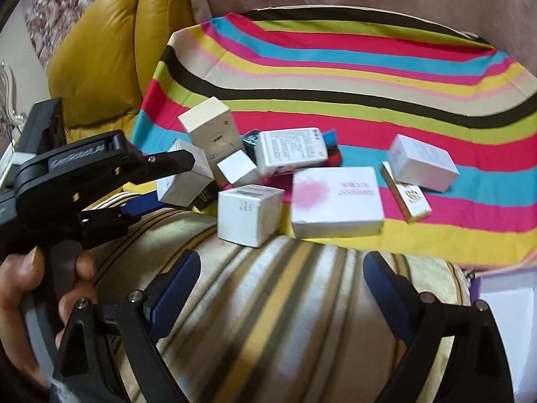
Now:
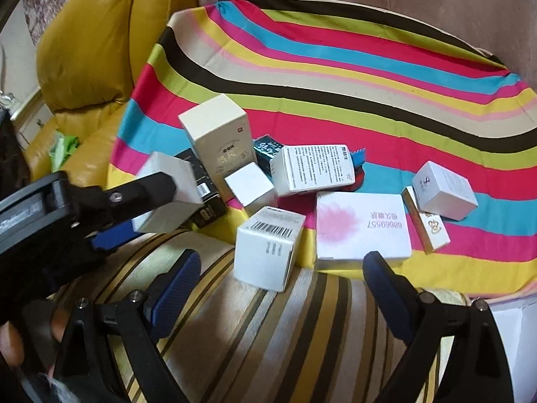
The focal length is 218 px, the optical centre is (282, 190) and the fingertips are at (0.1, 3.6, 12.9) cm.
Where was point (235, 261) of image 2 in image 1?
[218, 223]
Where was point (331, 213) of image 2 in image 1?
[305, 185]
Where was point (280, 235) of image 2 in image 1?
[251, 196]
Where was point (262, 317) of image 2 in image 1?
[237, 265]
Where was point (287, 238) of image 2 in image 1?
[256, 197]
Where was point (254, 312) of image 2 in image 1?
[230, 261]
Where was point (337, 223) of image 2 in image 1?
[311, 193]
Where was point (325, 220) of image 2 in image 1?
[300, 191]
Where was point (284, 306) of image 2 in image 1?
[257, 259]
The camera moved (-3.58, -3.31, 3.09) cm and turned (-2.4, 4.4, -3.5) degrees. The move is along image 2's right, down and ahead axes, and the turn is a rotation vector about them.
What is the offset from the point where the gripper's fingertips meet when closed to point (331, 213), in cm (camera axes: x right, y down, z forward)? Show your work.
Same point in image 1: (305, 185)
Lens distortion: small
With the camera's turn undone = (305, 185) rotated by (2.4, -4.4, 3.5) degrees = (289, 177)
Shift in x = 289 - 331 = -42 px
Pixels from centre = 289 - 282 = 7 px
Depth = (focal length × move right - pixels from centre × move ahead) / shift = (218 × (-3.58) - 7 × 3.09) / (-42) = (-780.44 - 21.63) / (-42) = -802.07 / (-42) = 19.1 cm
Right of the camera = (x - centre x) × depth / focal length = (331 - 282) × 19.1 / 218 = 4.3 cm
Down from the camera = (y - centre y) × depth / focal length = (213 - 190) × 19.1 / 218 = 2.0 cm
Offset = (right, down, depth) - fingertips = (4.3, 2.0, 19.1) - (0.1, 3.6, 12.9) = (4.2, -1.6, 6.2) cm
Is that point where the fingertips would close? no
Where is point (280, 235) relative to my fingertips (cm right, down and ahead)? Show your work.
Same point in image 1: (251, 196)
Lens distortion: small
With the camera's turn undone = (251, 196) rotated by (2.4, -4.4, 3.5) degrees = (234, 184)
Shift in y = 184 - 235 = -51 px
Pixels from centre = 184 - 190 = -6 px
Depth = (focal length × move down - pixels from centre × move ahead) / shift = (218 × (-3.31) - (-6) × 3.09) / (-51) = (-721.58 - (-18.54)) / (-51) = -703.04 / (-51) = 13.8 cm
Right of the camera ≈ -0.2 cm
Down from the camera ≈ 3.0 cm
Offset = (right, down, depth) - fingertips = (-0.2, 3.0, 13.8) - (0.1, 3.6, 12.9) = (-0.3, -0.6, 0.9) cm
Is that point where the fingertips would close? maybe
